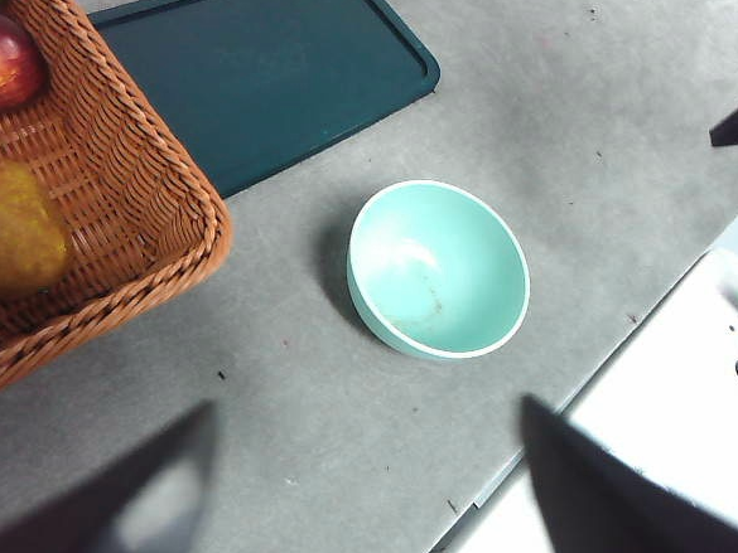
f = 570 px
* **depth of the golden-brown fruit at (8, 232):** 27.4 cm
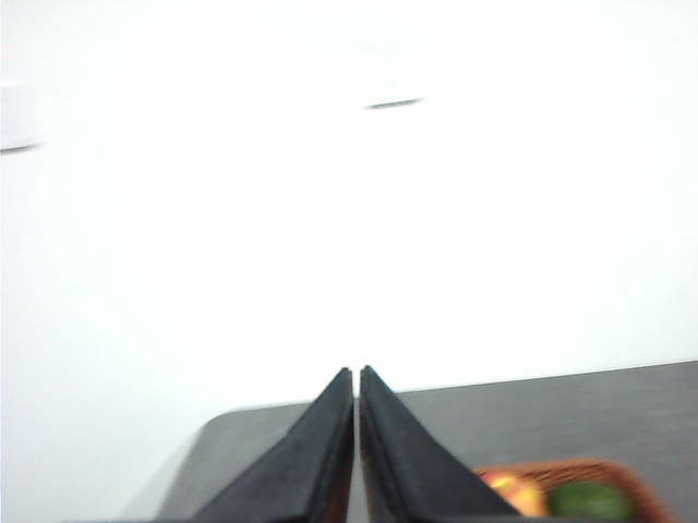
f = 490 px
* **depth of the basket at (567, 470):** 52.0 cm
